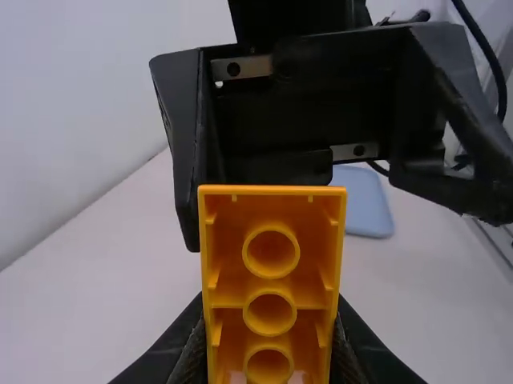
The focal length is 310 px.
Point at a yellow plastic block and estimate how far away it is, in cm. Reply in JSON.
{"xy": [271, 239], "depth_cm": 8.0}
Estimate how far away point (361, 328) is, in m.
0.069
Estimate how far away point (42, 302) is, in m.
0.359
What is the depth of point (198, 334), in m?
0.070
